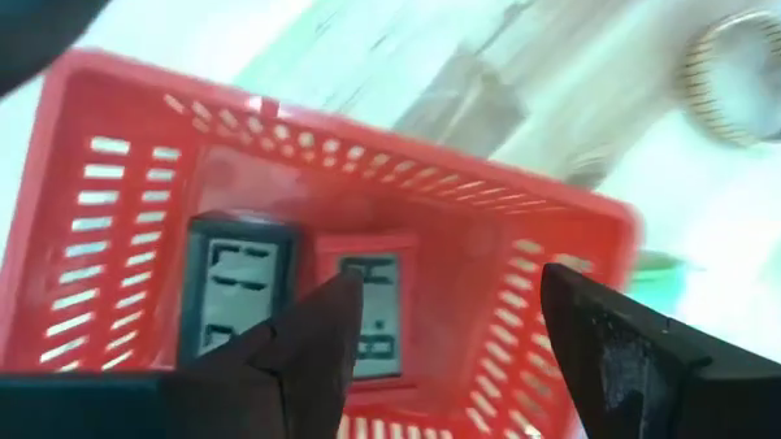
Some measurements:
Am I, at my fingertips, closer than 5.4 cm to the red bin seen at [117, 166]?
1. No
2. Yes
1
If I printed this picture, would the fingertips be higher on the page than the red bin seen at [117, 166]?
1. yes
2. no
2
